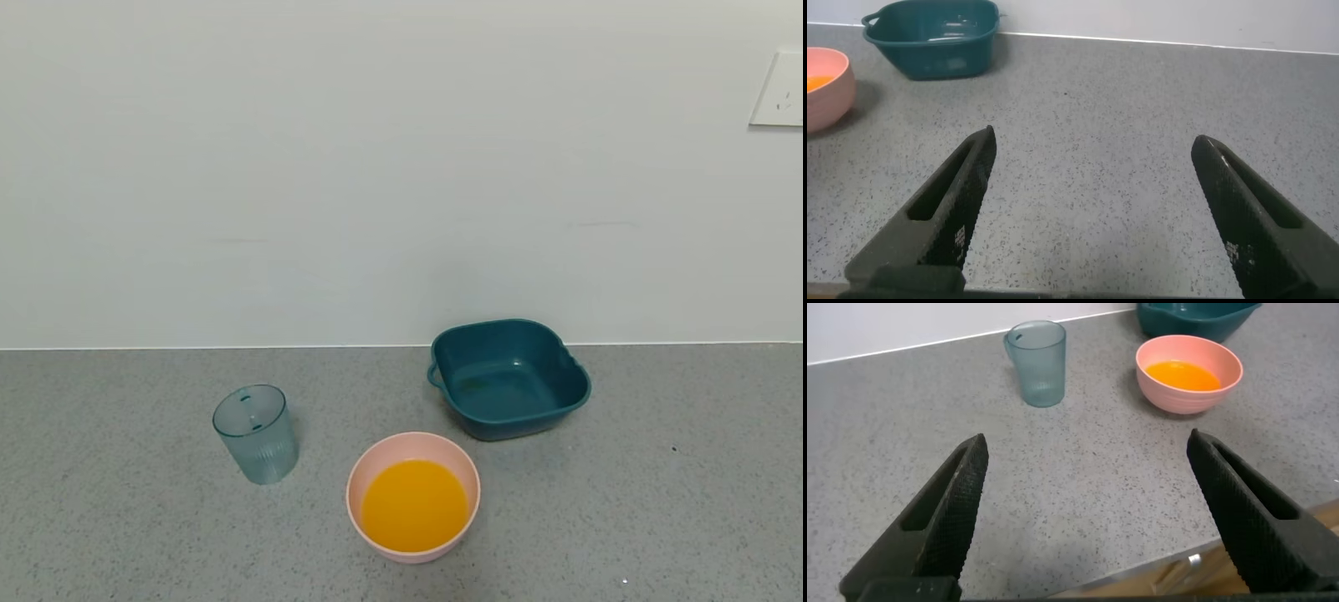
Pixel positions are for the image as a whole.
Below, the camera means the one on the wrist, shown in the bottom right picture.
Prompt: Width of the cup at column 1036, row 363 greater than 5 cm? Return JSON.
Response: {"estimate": true}

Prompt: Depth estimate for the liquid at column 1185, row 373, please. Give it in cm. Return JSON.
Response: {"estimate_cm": 44.0}

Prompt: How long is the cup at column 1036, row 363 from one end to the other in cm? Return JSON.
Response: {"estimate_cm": 13.0}

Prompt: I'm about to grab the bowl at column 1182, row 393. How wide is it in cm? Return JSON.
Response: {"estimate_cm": 14.2}

